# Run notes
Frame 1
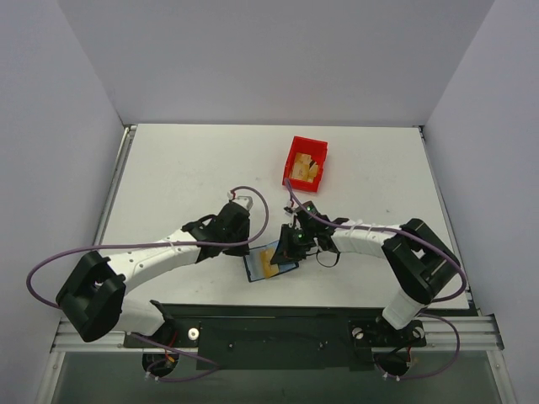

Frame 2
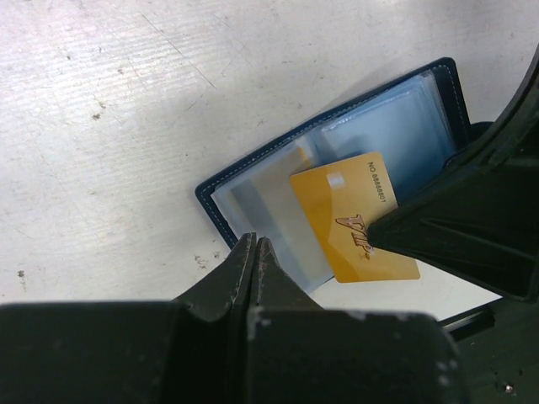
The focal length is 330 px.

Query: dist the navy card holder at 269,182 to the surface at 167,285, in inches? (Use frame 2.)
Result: 3.5 inches
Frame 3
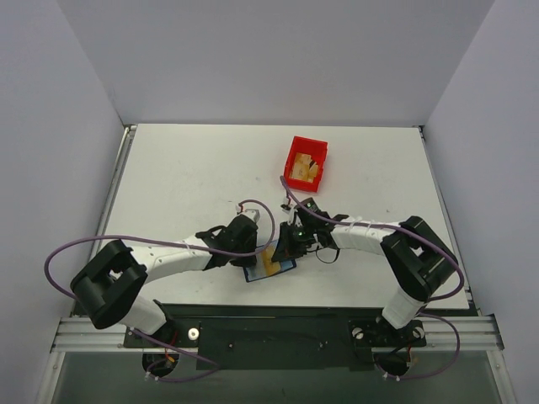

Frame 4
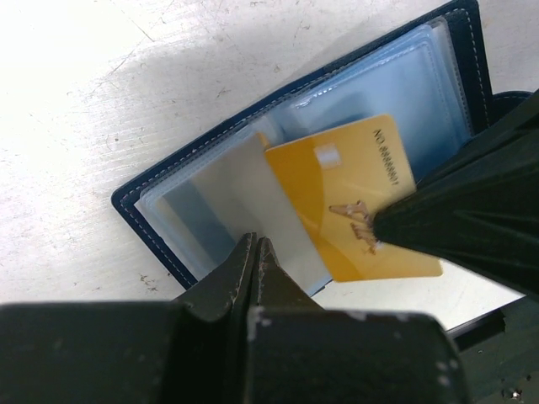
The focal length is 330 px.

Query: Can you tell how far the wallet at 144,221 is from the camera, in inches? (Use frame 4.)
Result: 5.4 inches
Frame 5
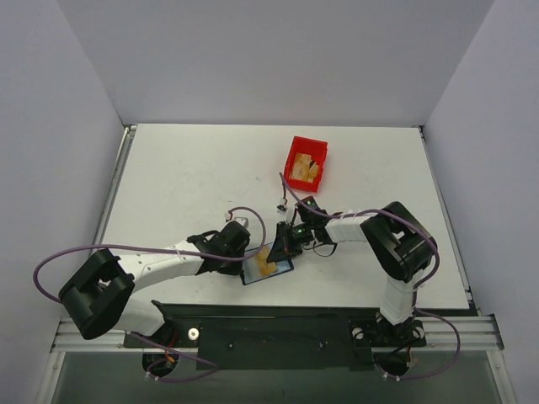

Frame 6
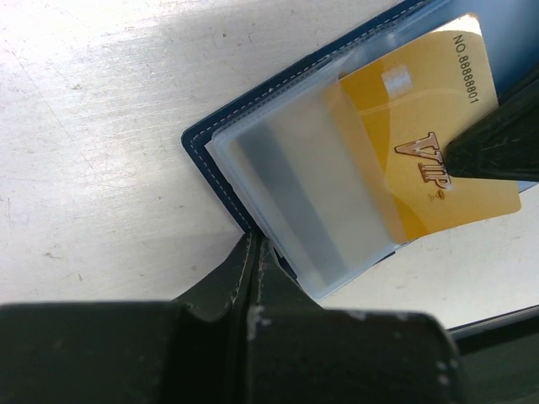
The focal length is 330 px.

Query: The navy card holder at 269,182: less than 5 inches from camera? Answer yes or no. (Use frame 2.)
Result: No
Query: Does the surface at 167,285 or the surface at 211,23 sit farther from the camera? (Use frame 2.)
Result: The surface at 167,285
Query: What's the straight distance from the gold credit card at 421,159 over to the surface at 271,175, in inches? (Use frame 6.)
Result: 2.4 inches
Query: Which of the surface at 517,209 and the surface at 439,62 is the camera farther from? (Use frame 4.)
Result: The surface at 439,62
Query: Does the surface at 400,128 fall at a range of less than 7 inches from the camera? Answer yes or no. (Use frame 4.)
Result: Yes
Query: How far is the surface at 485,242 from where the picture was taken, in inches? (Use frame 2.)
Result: 5.7 inches
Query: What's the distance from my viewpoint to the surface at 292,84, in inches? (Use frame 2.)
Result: 7.3 inches
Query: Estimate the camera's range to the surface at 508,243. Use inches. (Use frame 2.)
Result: 5.6 inches
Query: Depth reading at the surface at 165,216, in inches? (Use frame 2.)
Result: 7.5 inches
